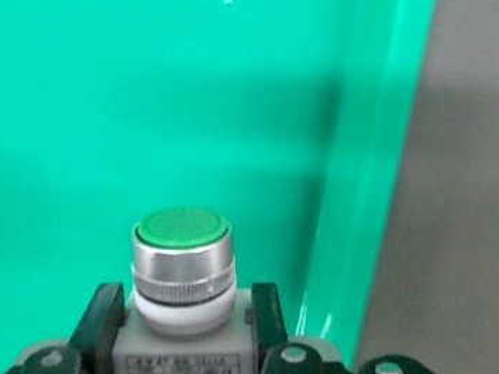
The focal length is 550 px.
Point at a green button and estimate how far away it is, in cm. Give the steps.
Position in the image: (172, 227)
Endpoints: (137, 228), (229, 228)
Apparent size = 229 − 137 = 92 px
Actual size ≈ 2.5 cm
Depth = focal length × actual size / apparent size = 550 × 2.5 / 92 = 14.9 cm
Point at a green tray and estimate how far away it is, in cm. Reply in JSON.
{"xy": [92, 16], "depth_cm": 25.4}
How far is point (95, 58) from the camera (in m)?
0.259
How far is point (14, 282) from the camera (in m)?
0.296
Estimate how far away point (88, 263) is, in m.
0.291
